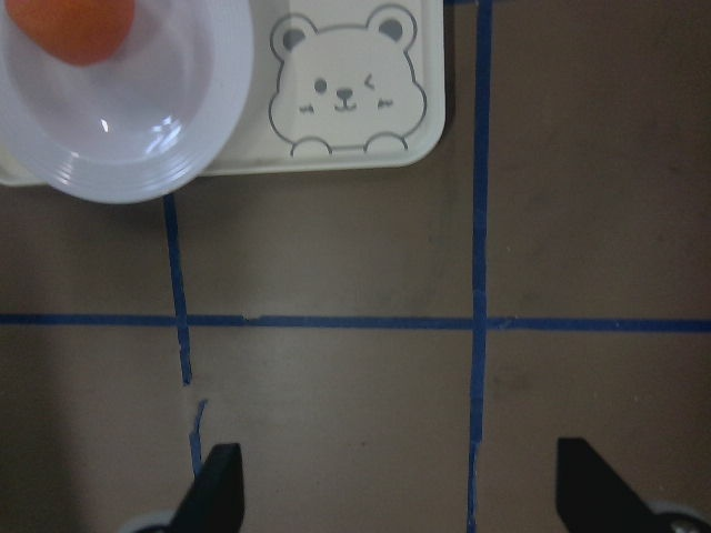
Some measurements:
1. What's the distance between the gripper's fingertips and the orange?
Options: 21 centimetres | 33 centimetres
33 centimetres
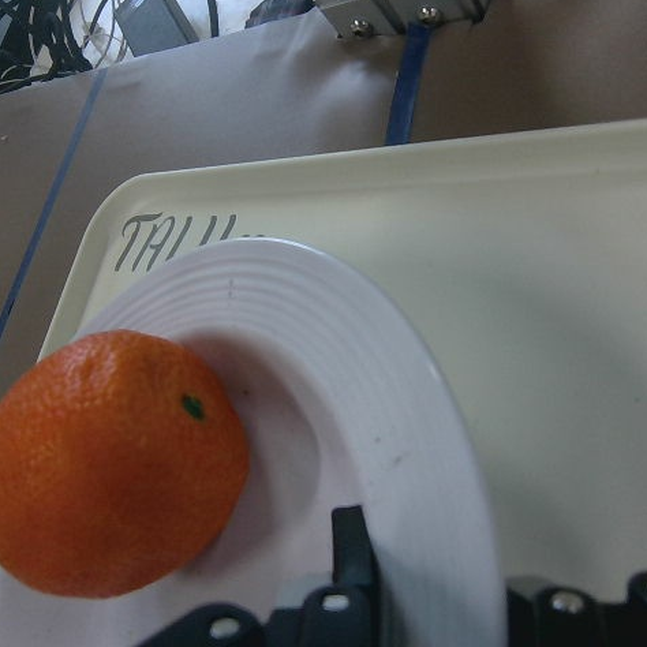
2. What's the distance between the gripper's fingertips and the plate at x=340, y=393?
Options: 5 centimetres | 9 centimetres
5 centimetres
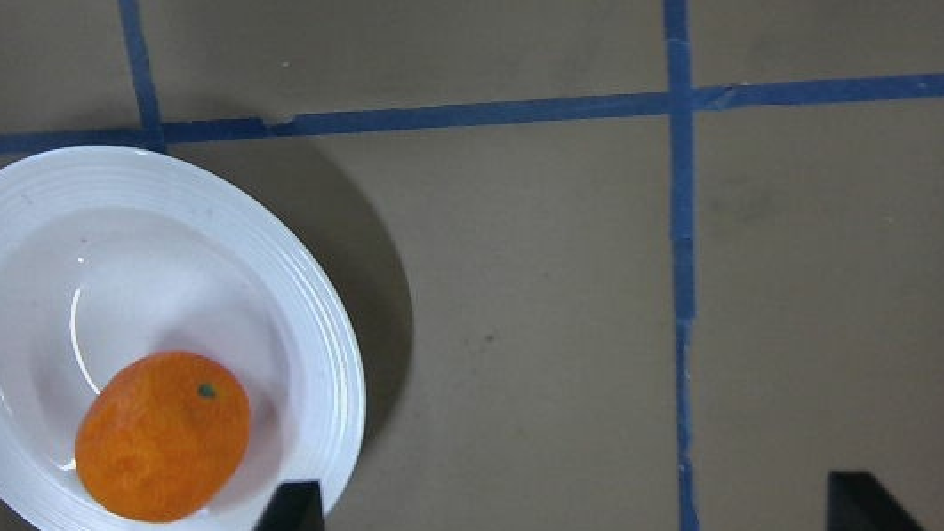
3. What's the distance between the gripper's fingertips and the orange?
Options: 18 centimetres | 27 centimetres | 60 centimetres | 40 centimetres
27 centimetres
